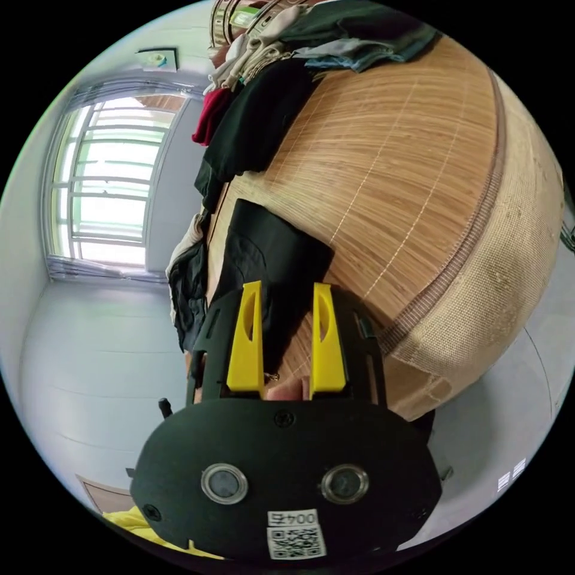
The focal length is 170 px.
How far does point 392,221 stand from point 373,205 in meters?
0.026

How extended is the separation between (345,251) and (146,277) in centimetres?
276.5

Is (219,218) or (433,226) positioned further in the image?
(219,218)

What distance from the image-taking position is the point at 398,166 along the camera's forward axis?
10.5 centimetres

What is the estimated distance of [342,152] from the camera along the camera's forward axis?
0.157 metres

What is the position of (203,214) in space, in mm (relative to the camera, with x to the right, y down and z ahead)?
(-482, -443, 811)

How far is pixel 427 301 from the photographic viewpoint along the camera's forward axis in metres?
0.096

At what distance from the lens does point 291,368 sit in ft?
0.686

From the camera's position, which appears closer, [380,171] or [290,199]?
[380,171]

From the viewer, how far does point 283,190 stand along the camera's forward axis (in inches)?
10.16

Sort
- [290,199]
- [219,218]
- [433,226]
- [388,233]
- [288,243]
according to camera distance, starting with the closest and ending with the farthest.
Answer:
[433,226] < [388,233] < [288,243] < [290,199] < [219,218]

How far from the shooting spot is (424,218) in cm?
9.4

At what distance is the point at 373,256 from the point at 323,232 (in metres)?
0.070

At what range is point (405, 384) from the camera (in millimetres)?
102

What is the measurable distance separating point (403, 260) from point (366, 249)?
3.6 cm

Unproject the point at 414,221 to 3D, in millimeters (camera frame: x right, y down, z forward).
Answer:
(96, -56, 102)

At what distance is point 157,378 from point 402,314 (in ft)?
7.100

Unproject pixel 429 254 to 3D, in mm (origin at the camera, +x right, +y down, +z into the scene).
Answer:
(100, -29, 95)

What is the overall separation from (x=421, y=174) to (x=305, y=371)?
9.02 inches

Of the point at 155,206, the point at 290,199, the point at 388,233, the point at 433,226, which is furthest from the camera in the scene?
the point at 155,206

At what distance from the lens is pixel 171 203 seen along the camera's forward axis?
1.513m

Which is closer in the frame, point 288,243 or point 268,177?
point 288,243

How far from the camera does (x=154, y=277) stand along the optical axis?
196.2 centimetres
